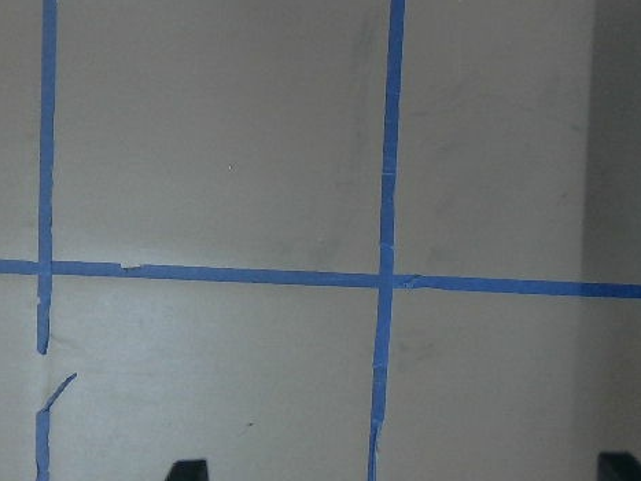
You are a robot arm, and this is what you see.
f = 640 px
The photo places the spot at pixel (567, 333) at a depth of 455 mm.
The camera sees the spot at pixel (557, 429) at a depth of 461 mm.
The depth at the spot at pixel (295, 224) is 459 mm.
The spot at pixel (406, 349) is at a depth of 462 mm.
From the viewpoint of this photo, the spot at pixel (419, 351) is 462 mm away.
The depth of the spot at pixel (137, 205) is 464 mm.
